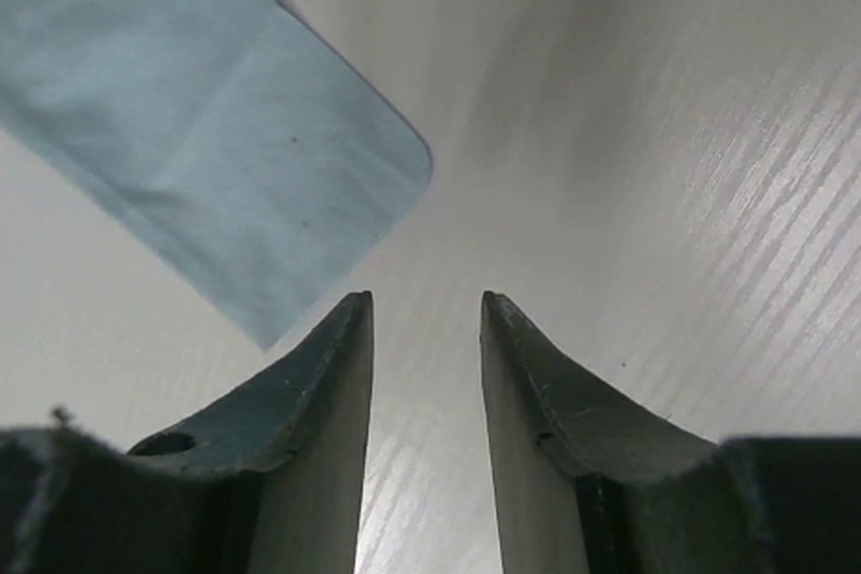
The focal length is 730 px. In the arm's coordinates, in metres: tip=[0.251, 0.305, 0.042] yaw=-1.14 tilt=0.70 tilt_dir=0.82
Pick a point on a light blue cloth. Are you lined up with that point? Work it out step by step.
Light blue cloth: pixel (74, 6)
Where the gripper would land if lowered vertically: (452, 253)
Error right in the image ≈ -0.099 m
Error up in the image ≈ 0.059 m
Image right, in the arm's axes = (cos(yaw), sin(yaw)) = (cos(-1.14), sin(-1.14)) = (0.418, -0.909)
Image up, in the arm's axes = (-sin(yaw), cos(yaw)) = (0.909, 0.418)
Move = error right * image right + error up * image up = -0.099 * (0.418, -0.909) + 0.059 * (0.909, 0.418) = (0.012, 0.115) m
New position = tip + move = (0.251, 0.305) + (0.012, 0.115) = (0.263, 0.420) m
Distance to move = sqrt(0.012^2 + 0.115^2) = 0.116 m
Lined up (within 0.02 m)? 0.116 >= 0.02, so no
